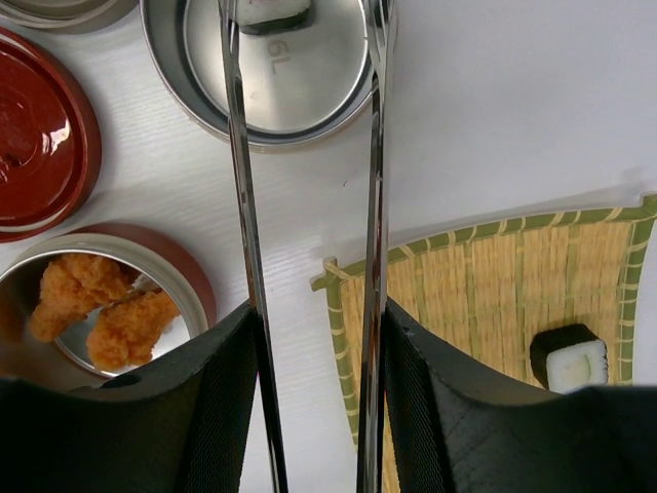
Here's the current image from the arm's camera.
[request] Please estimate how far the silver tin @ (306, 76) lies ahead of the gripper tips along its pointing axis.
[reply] I'd say 14 centimeters.
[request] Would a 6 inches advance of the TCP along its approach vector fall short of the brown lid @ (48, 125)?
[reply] Nope
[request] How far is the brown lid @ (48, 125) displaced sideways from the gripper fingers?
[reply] From here, 15 centimeters to the left.
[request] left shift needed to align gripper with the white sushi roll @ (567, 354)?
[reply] Nope
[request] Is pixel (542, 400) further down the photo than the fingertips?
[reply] Yep.
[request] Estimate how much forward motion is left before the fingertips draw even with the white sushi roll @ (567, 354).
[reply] 3 centimeters.
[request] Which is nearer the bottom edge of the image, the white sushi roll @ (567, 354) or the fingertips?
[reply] The white sushi roll @ (567, 354) is closer to the bottom edge than the fingertips.
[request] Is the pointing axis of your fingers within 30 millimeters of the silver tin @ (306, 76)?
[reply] Yep
